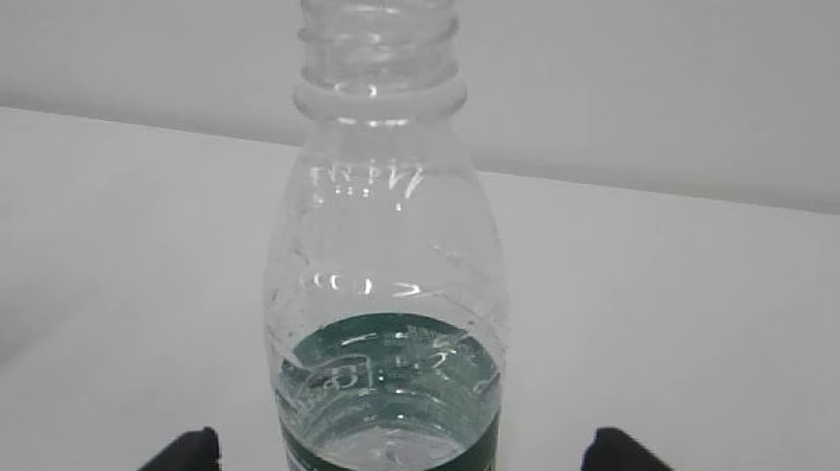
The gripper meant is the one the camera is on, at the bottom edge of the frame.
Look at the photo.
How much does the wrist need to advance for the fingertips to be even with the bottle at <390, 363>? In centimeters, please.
3.2cm
